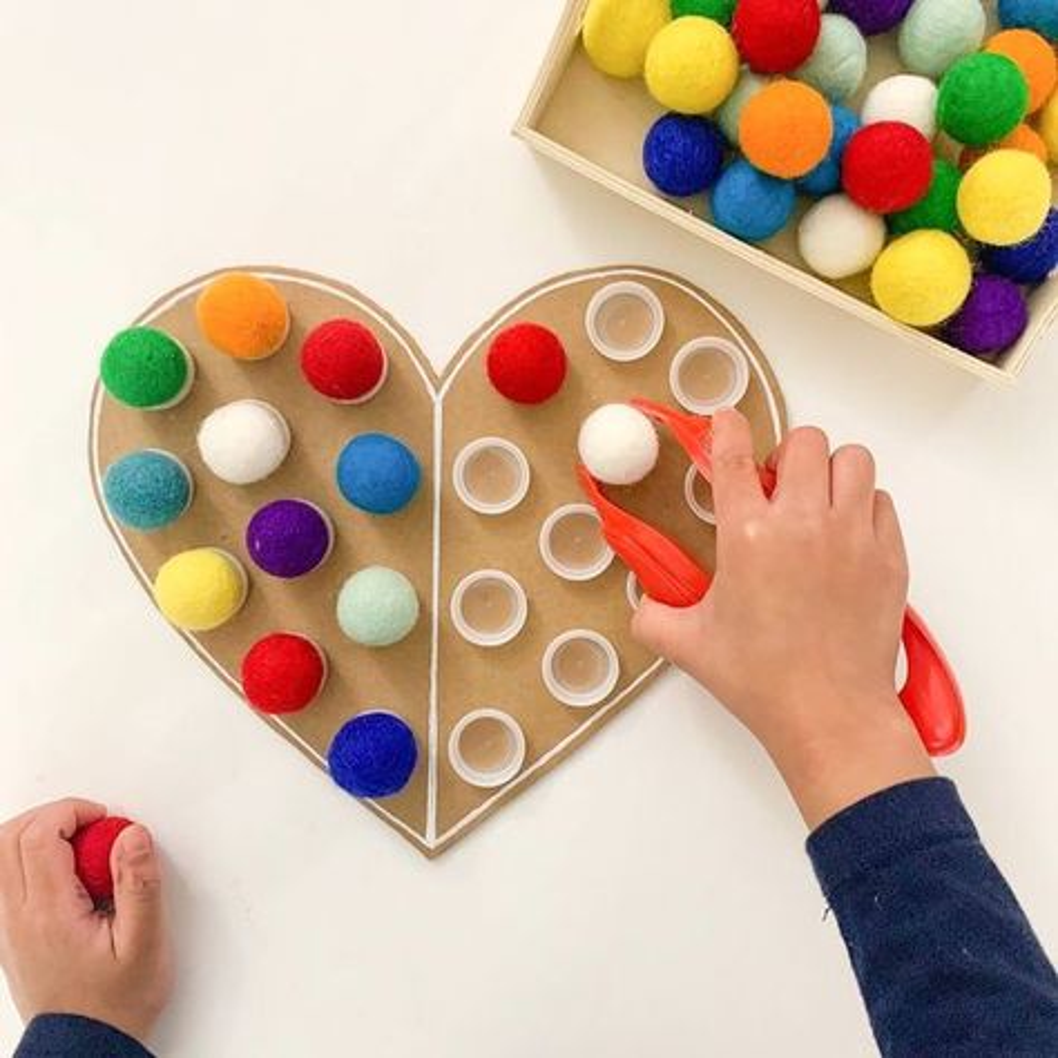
The orange felt ball near <786, 130> is how far from the camera?
A: 20.7 inches
B: 14.2 inches
A
What's the actual width across the heart-shaped cardboard cutout near <431, 523>?
A: 18.8 inches
B: 9.0 inches
B
is the felt ball near <922, 277> thinner than 0.5 inches across
A: No
B: Yes
A
Can I get the width of the red plastic tongs near <697, 581>?
A: 6.0 inches
B: 2.1 inches
C: 3.5 inches
B
Looking at this photo, what's the depth of the felt ball near <922, 277>?
A: 9.9 inches
B: 21.2 inches
B
Check whether the width of the orange felt ball near <786, 130> is under 0.5 inches.
A: No
B: Yes
A
